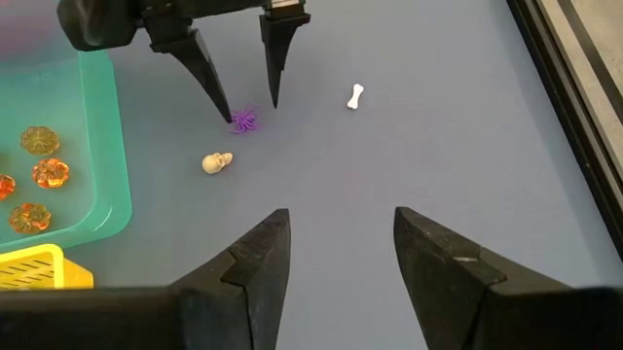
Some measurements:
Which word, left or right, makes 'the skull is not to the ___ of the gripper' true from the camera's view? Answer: right
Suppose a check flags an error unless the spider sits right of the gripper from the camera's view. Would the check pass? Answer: no
